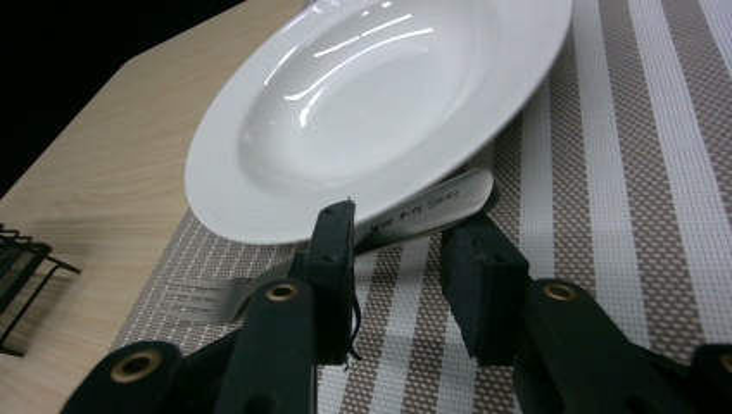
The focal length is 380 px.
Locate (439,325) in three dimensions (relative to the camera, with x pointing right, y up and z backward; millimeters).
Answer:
(26, -42, -133)

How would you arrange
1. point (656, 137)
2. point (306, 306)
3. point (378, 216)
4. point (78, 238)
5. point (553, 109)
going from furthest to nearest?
point (78, 238)
point (553, 109)
point (656, 137)
point (378, 216)
point (306, 306)

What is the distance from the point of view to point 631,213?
0.406 feet

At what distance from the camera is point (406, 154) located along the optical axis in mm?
149

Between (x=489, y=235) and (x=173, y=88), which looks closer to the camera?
(x=489, y=235)

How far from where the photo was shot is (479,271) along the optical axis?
7.3 centimetres

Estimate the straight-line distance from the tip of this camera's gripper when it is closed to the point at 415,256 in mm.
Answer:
46

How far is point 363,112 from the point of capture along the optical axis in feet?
0.719

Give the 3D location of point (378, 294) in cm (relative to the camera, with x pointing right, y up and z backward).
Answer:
(0.6, -3.5, -15.2)

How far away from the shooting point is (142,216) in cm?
29.4

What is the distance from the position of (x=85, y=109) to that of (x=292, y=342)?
0.761 meters

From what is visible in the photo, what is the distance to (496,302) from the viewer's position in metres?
0.072

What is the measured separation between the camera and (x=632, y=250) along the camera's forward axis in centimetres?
11.7

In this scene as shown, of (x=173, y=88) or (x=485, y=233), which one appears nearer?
(x=485, y=233)

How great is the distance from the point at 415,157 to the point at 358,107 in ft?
0.308

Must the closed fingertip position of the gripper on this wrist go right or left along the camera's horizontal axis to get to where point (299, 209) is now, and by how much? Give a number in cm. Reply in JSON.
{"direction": "left", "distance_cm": 3.7}

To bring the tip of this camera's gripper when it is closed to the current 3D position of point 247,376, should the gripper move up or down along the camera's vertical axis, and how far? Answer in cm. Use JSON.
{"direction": "down", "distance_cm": 1.7}

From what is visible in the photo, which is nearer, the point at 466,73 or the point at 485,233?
the point at 485,233

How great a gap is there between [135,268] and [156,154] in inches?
5.59

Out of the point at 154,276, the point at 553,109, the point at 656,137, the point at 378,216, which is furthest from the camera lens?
the point at 154,276

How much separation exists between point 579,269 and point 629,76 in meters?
0.090

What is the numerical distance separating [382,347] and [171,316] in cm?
13.1

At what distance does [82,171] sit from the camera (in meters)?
0.439

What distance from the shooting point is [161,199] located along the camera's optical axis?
0.294 m

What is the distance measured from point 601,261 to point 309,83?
205 mm

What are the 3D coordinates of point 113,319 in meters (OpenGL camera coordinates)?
(-0.157, -0.071, -0.232)

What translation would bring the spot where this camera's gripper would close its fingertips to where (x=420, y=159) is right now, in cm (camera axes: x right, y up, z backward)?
(1.2, 2.4, -2.7)
